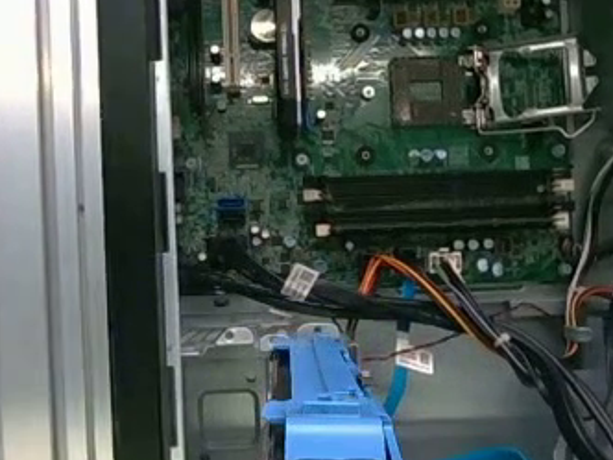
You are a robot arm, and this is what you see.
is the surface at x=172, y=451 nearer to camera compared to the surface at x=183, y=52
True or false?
True.
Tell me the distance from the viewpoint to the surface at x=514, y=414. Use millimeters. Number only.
461
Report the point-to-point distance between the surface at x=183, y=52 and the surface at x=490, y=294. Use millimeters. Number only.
238
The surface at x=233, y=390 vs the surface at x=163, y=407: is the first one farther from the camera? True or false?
True.
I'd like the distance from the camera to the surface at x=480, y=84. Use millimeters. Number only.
452
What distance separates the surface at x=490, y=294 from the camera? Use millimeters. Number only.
456
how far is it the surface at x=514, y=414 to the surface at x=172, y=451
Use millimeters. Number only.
257
